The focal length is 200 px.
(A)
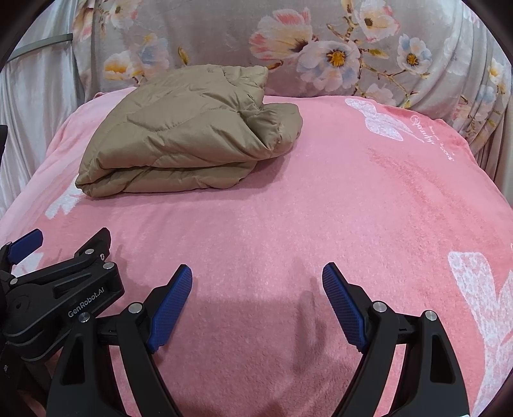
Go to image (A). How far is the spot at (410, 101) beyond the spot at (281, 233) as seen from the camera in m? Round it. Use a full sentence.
The range offset of the spot at (410, 101) beyond the spot at (281, 233) is 0.31 meters.

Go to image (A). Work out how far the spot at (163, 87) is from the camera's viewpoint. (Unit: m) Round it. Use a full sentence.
The spot at (163, 87) appears at a camera distance of 0.22 meters.

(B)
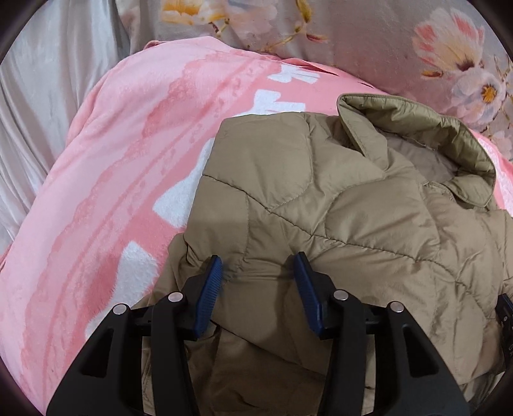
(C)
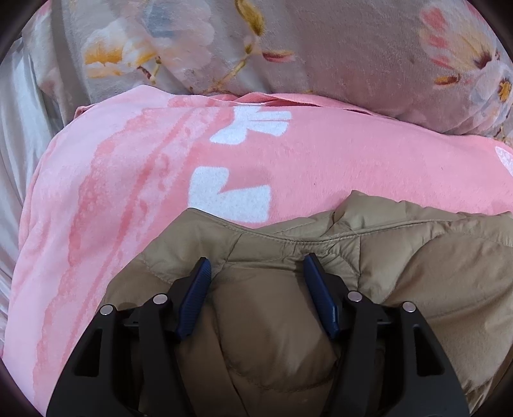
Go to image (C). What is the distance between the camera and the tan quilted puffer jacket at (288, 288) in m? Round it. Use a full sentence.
The distance between the camera and the tan quilted puffer jacket at (288, 288) comes out to 0.10 meters.

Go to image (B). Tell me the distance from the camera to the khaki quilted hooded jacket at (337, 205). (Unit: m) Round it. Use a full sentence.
Relative to the camera, the khaki quilted hooded jacket at (337, 205) sits at a depth of 0.14 meters.

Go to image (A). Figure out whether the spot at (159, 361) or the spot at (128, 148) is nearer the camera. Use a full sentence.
The nearer to the camera, of the spot at (128, 148) and the spot at (159, 361), is the spot at (159, 361).

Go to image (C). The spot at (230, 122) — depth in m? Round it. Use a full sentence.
The estimated depth of the spot at (230, 122) from the camera is 0.24 meters.

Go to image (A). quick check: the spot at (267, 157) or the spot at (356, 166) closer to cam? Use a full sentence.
Of the spot at (267, 157) and the spot at (356, 166), the one in front from the camera's view is the spot at (267, 157).

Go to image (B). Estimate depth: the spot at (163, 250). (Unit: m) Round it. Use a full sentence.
The camera sees the spot at (163, 250) at a depth of 0.15 meters.

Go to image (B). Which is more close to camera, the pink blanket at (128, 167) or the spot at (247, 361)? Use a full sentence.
From the camera's viewpoint, the closer of the pink blanket at (128, 167) and the spot at (247, 361) is the spot at (247, 361).

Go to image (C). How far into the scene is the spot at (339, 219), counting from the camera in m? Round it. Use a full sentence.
The camera depth at the spot at (339, 219) is 0.12 meters.

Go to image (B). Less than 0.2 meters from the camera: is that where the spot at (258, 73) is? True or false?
False

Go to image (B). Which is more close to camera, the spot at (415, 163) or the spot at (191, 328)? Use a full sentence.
Looking at the spot at (415, 163) and the spot at (191, 328), the camera sits closer to the spot at (191, 328).

